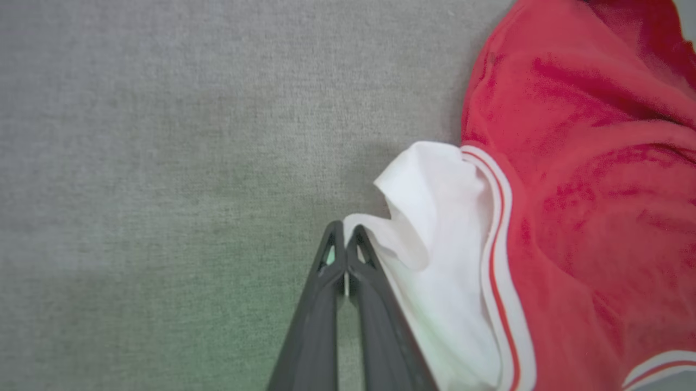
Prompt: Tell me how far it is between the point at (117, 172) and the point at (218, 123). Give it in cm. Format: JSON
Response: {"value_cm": 5}

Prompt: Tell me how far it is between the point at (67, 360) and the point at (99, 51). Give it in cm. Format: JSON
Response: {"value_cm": 14}

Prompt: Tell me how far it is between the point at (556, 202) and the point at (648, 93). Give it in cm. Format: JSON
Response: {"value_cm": 10}

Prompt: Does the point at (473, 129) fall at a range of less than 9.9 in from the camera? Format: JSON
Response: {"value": true}

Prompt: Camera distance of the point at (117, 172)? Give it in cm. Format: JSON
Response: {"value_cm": 12}

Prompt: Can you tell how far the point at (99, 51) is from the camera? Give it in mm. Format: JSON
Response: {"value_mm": 129}

